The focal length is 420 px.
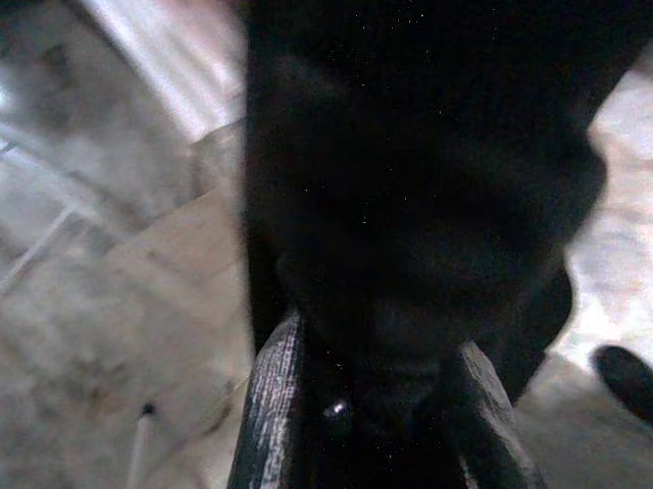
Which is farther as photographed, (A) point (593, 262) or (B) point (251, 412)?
(A) point (593, 262)

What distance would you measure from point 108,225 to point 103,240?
11.3cm

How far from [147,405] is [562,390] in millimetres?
754

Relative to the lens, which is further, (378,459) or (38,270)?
(38,270)

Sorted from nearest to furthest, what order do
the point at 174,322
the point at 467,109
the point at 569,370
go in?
the point at 467,109
the point at 569,370
the point at 174,322

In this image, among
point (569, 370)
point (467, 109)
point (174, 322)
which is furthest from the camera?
point (174, 322)

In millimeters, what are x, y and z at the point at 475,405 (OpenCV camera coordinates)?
(22, 24, 61)

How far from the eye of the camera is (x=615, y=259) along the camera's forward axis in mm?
680

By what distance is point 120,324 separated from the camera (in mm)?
891

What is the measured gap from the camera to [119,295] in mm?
912

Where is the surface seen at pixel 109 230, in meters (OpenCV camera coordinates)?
(-0.472, -0.033, 0.889)

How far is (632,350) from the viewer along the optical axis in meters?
0.63

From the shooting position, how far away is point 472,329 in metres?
0.06

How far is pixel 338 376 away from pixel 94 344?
3.253 feet

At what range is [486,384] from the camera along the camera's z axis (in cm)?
6.2

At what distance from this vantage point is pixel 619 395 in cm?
61.0

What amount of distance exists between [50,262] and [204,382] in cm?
52.2

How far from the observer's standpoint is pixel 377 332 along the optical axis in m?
0.06

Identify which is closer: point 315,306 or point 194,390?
point 315,306

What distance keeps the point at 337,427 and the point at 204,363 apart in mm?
827

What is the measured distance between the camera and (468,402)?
6.1 cm

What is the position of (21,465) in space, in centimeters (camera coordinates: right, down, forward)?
(-63.7, 45.5, 86.2)

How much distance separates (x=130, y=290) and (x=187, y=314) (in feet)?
0.52
